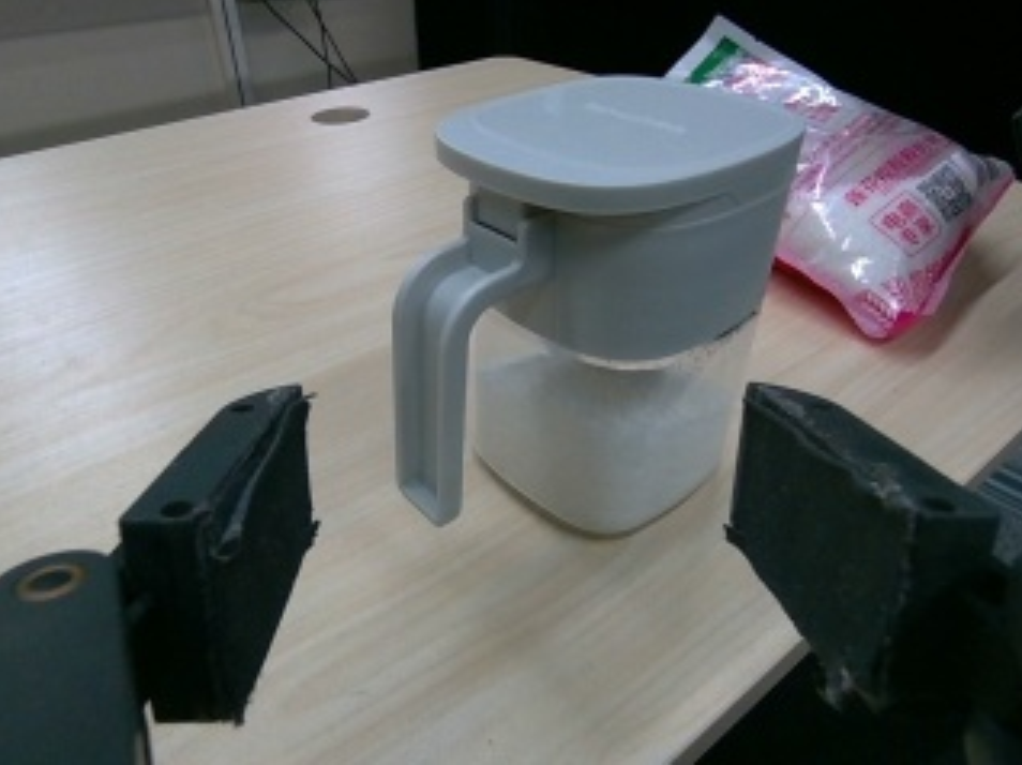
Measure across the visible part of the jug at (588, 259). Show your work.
Actual span ≈ 12.7 cm
Endpoints: (530, 501), (633, 79)
Apparent span = √((633 − 530)² + (501 − 79)²) = 434 px
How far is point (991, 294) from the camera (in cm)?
32.4
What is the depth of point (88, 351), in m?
0.30
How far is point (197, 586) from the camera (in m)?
0.07
